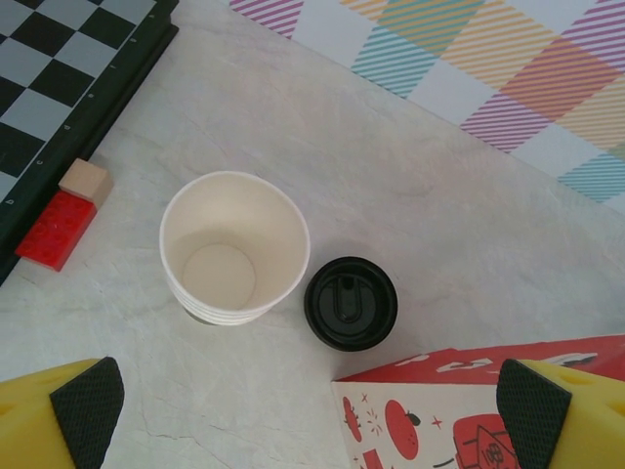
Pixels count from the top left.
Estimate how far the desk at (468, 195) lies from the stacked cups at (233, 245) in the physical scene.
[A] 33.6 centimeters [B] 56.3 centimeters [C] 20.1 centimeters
A
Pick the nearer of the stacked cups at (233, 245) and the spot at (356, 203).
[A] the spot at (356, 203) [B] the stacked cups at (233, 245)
B
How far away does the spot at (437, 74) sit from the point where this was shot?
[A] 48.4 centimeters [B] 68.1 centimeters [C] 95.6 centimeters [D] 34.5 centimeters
A
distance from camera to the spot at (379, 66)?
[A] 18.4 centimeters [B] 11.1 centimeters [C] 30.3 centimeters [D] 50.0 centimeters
D
